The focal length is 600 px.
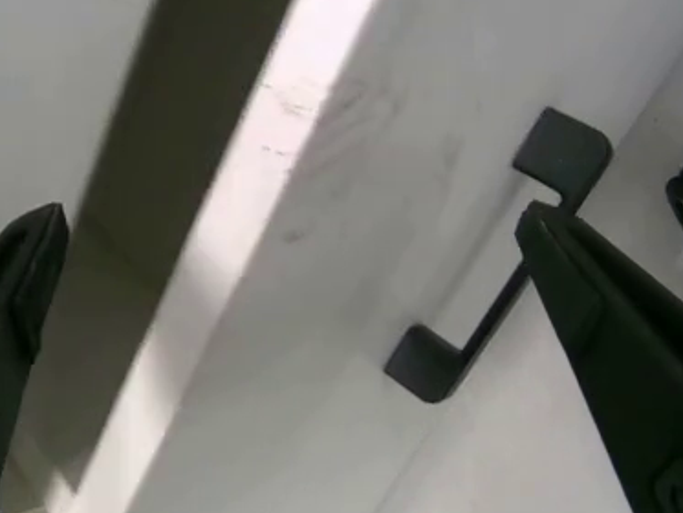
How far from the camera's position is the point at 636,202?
501 mm

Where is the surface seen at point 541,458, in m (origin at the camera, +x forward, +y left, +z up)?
(0.577, -0.179, -0.185)

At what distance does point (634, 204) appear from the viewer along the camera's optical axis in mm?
503

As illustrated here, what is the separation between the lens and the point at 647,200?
1.647 ft

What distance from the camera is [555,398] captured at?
0.571m

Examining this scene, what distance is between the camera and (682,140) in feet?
1.567

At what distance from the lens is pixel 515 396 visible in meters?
0.587

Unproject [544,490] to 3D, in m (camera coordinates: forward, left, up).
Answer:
(0.575, -0.182, -0.213)

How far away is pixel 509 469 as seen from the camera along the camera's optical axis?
59.1cm

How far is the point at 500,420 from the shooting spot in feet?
1.947

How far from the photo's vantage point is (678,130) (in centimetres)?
47.2
